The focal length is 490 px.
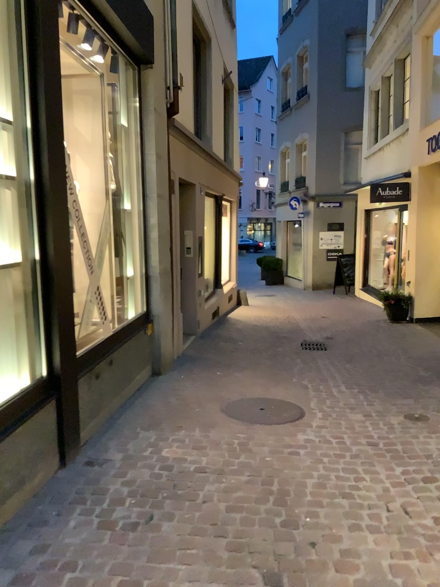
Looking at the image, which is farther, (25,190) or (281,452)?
(281,452)

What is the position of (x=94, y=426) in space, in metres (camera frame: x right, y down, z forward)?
(-0.91, 1.02, 3.55)

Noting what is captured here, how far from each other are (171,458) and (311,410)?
4.88 ft

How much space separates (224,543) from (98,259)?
2.26 m

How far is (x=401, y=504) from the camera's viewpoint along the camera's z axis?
2598 mm

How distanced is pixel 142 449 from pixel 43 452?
678mm

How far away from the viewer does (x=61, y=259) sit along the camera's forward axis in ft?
9.53

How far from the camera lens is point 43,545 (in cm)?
218

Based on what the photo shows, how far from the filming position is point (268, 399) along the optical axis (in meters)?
4.41

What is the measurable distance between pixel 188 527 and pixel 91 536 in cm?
45

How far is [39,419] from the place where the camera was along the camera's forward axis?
275cm

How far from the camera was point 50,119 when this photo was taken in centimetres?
276

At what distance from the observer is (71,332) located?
3.06m

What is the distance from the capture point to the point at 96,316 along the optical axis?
3.78 m

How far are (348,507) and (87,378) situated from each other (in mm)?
1899

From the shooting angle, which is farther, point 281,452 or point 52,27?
point 281,452

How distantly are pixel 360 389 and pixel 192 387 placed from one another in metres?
1.63

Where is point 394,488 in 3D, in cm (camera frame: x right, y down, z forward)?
(99, 114, 276)

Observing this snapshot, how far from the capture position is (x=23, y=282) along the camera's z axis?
2848mm

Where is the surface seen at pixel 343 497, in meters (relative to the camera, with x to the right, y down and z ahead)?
(0.68, 1.15, 2.65)
